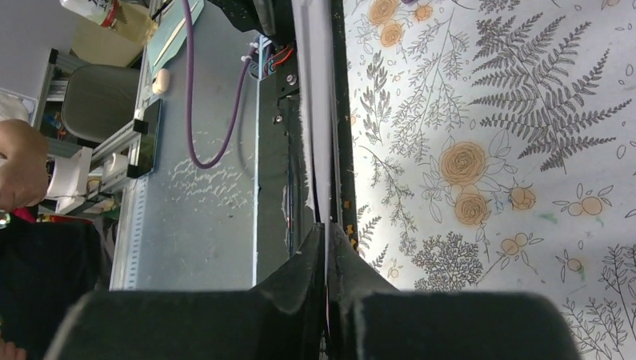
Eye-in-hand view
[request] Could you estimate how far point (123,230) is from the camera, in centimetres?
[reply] 73.1 centimetres
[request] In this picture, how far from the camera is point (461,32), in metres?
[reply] 0.330 metres
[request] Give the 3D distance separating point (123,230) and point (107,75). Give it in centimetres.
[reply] 104.8 centimetres
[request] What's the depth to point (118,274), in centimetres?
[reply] 69.8 centimetres
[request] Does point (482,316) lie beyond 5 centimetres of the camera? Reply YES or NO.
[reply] NO
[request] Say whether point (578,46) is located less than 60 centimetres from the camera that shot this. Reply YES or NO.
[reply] YES
